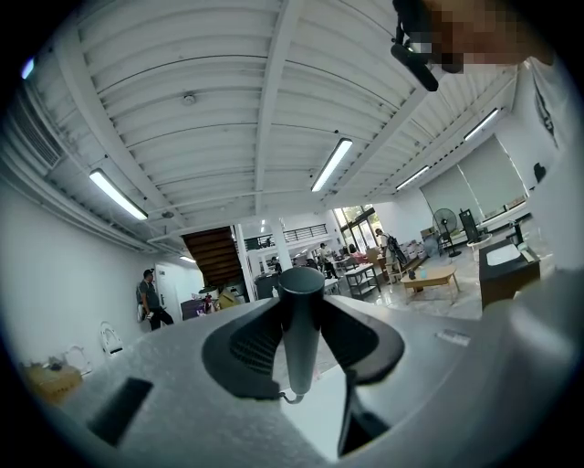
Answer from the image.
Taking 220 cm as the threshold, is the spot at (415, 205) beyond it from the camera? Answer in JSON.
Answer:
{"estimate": true}
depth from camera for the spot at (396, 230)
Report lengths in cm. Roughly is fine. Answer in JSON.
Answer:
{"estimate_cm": 513}
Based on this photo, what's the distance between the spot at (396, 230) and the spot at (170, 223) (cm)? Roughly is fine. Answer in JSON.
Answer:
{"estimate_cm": 755}
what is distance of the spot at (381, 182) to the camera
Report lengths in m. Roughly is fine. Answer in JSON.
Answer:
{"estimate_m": 3.71}
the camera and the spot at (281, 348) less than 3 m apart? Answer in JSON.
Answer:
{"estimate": true}
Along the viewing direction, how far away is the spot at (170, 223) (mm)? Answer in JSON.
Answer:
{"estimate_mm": 2418}
